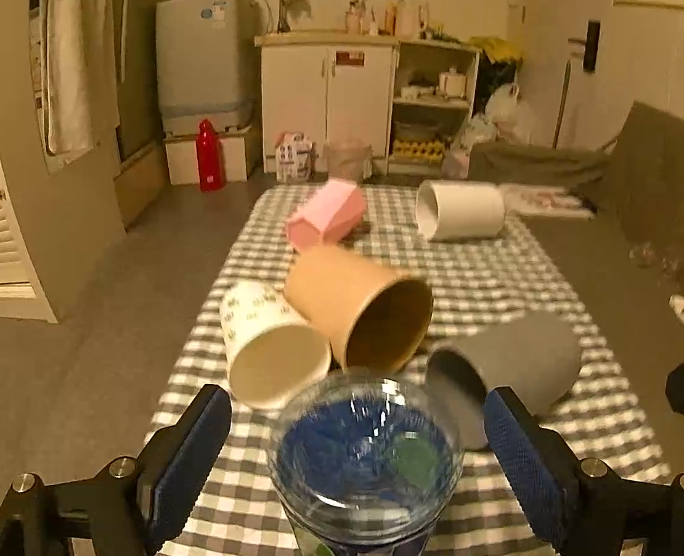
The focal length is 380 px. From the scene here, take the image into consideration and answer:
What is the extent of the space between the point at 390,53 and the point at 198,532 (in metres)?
2.080

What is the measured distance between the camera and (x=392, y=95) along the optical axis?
187.3 centimetres

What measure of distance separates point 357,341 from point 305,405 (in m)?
0.168

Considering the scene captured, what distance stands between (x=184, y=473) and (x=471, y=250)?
1.400 ft

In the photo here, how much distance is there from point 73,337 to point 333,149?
4.627 ft

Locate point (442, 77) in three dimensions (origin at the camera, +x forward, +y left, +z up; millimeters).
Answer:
(1938, -571, 1175)

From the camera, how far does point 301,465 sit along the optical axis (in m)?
0.117

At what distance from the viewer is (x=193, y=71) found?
164.0 centimetres

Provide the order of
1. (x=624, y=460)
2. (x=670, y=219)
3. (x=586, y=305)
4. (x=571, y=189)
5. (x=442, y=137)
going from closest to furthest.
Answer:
(x=624, y=460) < (x=586, y=305) < (x=670, y=219) < (x=571, y=189) < (x=442, y=137)

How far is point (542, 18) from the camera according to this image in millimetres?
1531

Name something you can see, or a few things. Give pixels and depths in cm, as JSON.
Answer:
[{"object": "blue label", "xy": [363, 484], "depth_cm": 11.1}, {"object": "checked tablecloth", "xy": [493, 273], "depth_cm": 40.2}]

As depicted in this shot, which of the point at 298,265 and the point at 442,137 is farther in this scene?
the point at 442,137

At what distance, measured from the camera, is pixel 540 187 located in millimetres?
1193

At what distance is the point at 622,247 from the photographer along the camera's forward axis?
2.977 ft

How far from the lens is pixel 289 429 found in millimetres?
126

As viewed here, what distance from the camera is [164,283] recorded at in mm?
1220

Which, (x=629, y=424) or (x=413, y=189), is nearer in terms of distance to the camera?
(x=629, y=424)

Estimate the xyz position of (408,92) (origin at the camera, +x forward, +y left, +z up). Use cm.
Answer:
(198.2, -37.6, 107.5)
